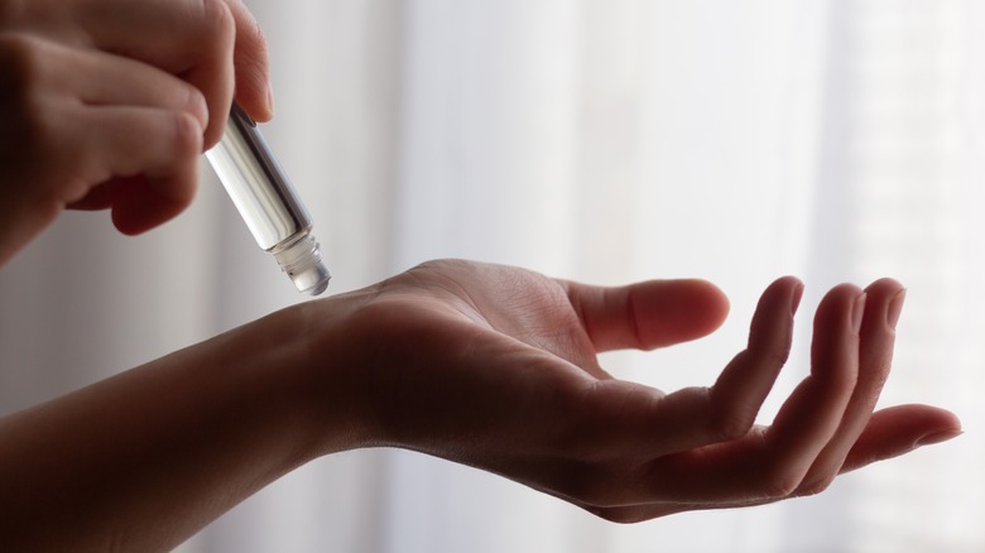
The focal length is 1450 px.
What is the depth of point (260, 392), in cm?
38.4
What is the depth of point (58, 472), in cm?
37.3
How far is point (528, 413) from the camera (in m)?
0.33
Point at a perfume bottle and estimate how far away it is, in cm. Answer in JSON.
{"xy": [269, 201], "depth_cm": 39.2}
